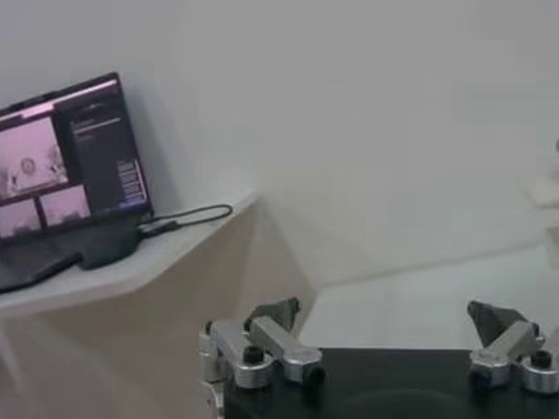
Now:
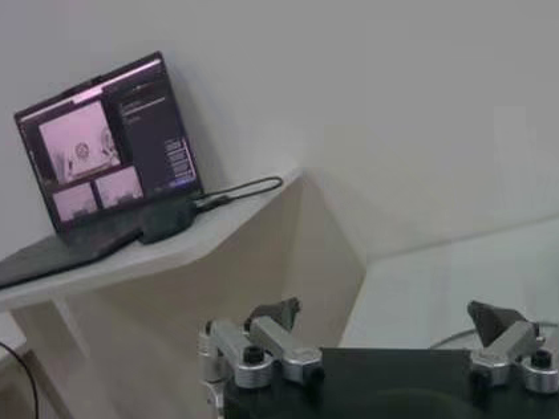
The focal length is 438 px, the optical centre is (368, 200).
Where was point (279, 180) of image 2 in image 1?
[229, 209]
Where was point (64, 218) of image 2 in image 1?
[3, 234]
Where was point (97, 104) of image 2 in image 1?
[47, 120]
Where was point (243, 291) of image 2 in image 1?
[191, 314]
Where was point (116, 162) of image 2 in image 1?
[63, 180]
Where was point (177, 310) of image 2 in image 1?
[120, 333]
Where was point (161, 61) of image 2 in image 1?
[117, 82]
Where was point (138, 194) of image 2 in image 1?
[85, 213]
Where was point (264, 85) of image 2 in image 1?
[221, 112]
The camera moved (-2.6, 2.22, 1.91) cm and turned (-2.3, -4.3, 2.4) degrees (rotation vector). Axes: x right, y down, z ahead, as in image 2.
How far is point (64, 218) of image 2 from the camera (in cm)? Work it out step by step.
In image 1: (3, 234)
Lens distortion: small
Corrected for the turn = (3, 234) rotated by (2.3, 4.3, -2.4) degrees = (58, 229)
Parallax in y = 229 - 218 = 11 px
Pixels from centre = 229 - 200 = 29 px
Depth = (focal length * move down - pixels from centre * move ahead) / parallax = (438 * 2.22 - 29 * 1.91) / 11 = (972.36 - 55.39) / 11 = 916.97 / 11 = 83.4 cm
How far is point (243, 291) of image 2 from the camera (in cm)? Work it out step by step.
In image 1: (191, 314)
Lens distortion: small
Corrected for the turn = (191, 314) rotated by (2.3, 4.3, -2.4) degrees = (234, 299)
Parallax in x = 234 - 243 = -9 px, too small to triangulate
Depth ~ 87.7 cm
